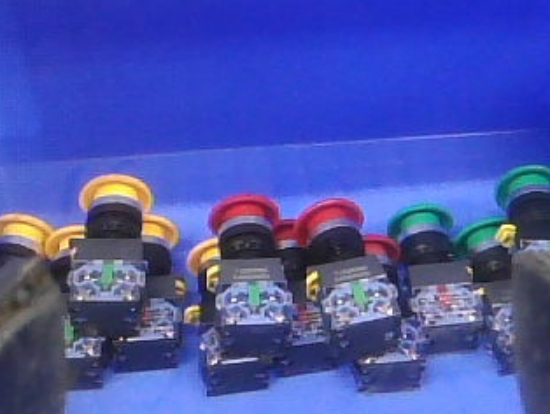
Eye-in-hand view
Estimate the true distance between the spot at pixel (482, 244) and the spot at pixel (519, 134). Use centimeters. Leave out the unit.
13
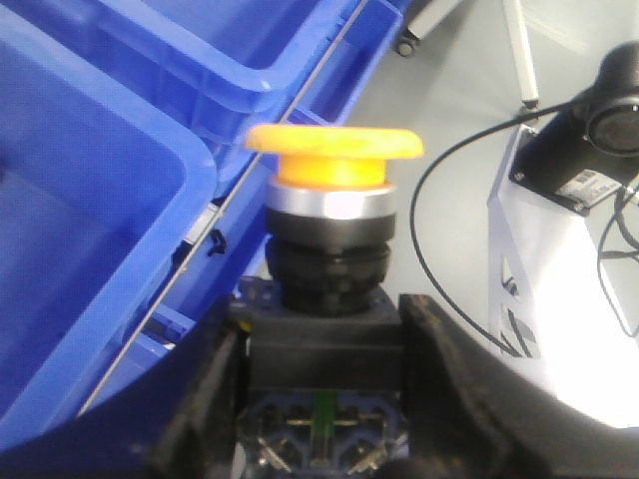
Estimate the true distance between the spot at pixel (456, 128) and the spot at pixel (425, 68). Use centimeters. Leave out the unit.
21
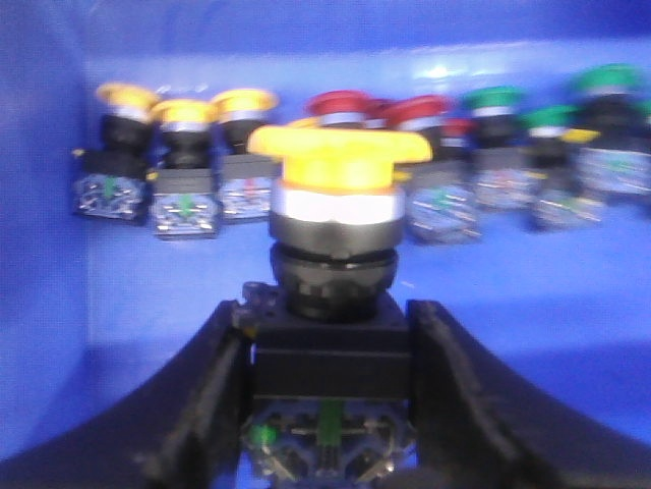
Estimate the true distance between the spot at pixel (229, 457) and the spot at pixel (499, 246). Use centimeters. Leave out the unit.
27
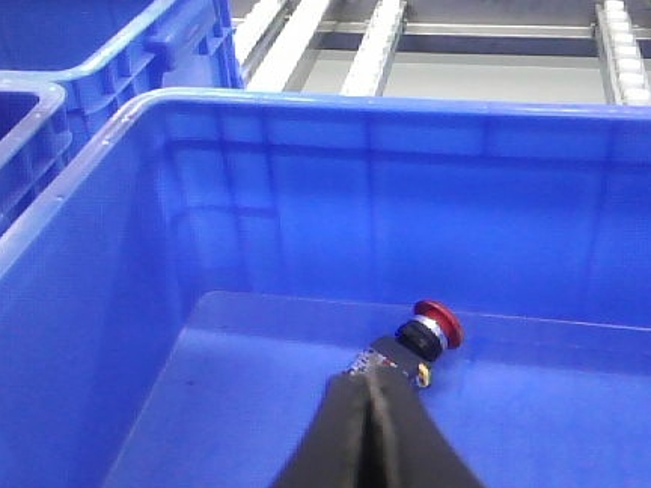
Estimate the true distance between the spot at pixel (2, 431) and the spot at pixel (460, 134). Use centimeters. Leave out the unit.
28
